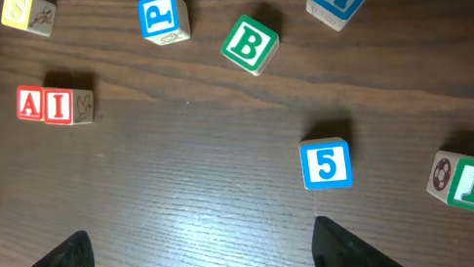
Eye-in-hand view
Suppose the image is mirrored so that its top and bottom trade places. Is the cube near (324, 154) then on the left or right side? right
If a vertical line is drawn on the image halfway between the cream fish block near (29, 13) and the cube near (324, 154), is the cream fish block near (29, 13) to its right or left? left
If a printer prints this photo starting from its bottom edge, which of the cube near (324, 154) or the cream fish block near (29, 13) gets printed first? the cube
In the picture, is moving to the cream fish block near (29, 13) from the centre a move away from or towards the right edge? away from
